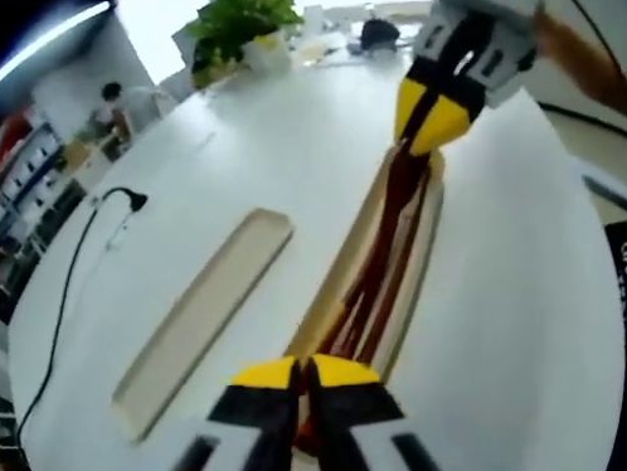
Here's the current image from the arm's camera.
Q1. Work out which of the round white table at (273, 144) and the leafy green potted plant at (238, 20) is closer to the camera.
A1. The round white table.

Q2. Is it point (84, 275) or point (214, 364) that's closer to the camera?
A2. Point (214, 364).

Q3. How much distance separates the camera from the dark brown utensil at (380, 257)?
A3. About 16.2cm.

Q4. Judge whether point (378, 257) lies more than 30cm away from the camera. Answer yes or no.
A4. No.

